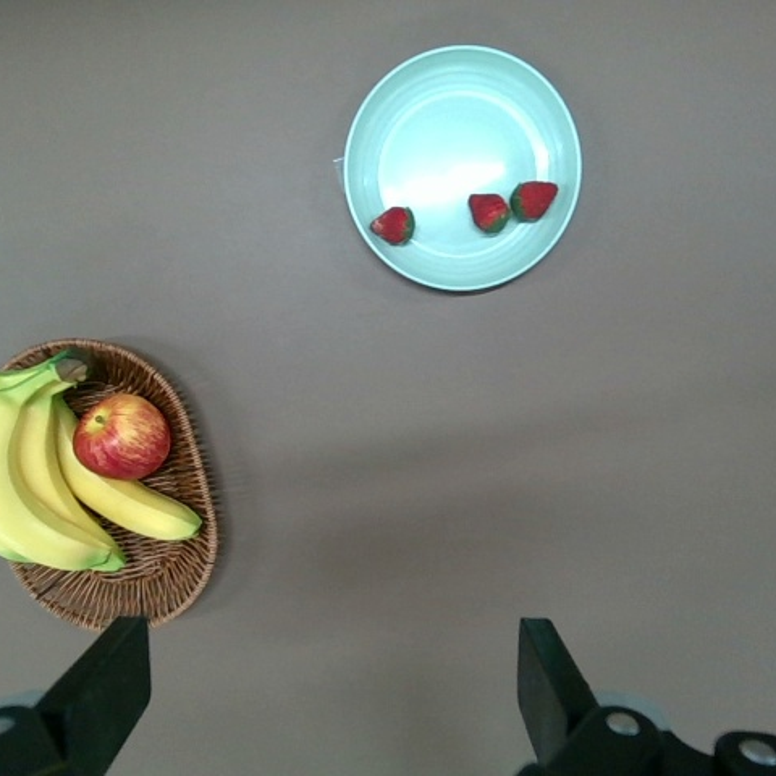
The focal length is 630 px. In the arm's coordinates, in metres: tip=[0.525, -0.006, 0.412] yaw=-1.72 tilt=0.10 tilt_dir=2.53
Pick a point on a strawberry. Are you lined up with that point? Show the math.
Strawberry: at (534, 194)
Where the gripper would land: (383, 383)
Error right in the picture ≈ 0.128 m
Error up in the picture ≈ 0.161 m
Picture right, in the arm's axes = (cos(yaw), sin(yaw)) = (cos(-1.72), sin(-1.72)) = (-0.149, -0.989)
Picture up, in the arm's axes = (-sin(yaw), cos(yaw)) = (0.989, -0.149)
Move = error right × picture right + error up × picture up = 0.128 × (-0.149, -0.989) + 0.161 × (0.989, -0.149) = (0.140, -0.151) m
Goal = tip + move = (0.525, -0.006) + (0.140, -0.151) = (0.665, -0.157) m
Distance to move = √(0.140² + (-0.151)²) = 0.206 m
Lined up (within 0.02 m)? 0.206 ≥ 0.02, so no
